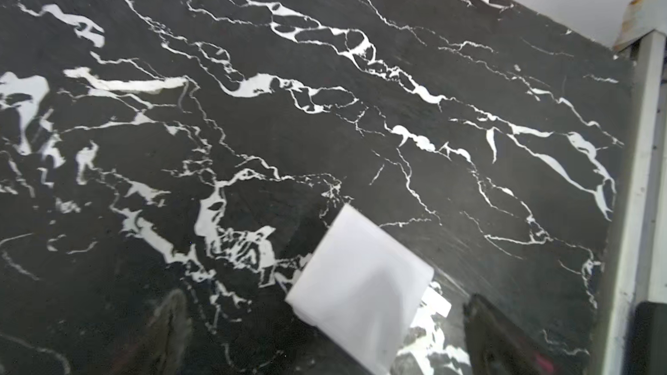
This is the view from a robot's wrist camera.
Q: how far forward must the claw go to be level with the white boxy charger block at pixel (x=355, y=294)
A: 21 mm
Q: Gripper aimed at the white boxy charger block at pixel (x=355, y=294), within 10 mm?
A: nope
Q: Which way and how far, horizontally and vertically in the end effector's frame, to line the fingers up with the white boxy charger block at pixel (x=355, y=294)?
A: right 13 mm, down 20 mm
